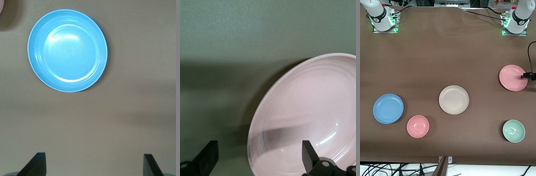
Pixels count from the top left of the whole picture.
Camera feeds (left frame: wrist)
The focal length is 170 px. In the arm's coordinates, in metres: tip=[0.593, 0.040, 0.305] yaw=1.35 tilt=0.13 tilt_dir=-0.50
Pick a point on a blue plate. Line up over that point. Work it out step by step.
Blue plate: pixel (67, 50)
Going straight down, the gripper lands at: (105, 92)
Offset right in the picture ≈ -0.097 m
Offset up in the picture ≈ 0.113 m
Picture right, in the arm's axes = (cos(yaw), sin(yaw)) = (cos(1.35), sin(1.35)) = (0.219, 0.976)
Picture up, in the arm's axes = (-sin(yaw), cos(yaw)) = (-0.976, 0.219)
Move = offset right × picture right + offset up × picture up = -0.097 × (0.219, 0.976) + 0.113 × (-0.976, 0.219) = (-0.132, -0.070) m
New position = tip + move = (0.593, 0.040) + (-0.132, -0.070) = (0.461, -0.030) m
Distance to move = √((-0.132)² + (-0.070)²) = 0.149 m
Lined up before the move (within 0.02 m)? 0.149 ≥ 0.02, so no
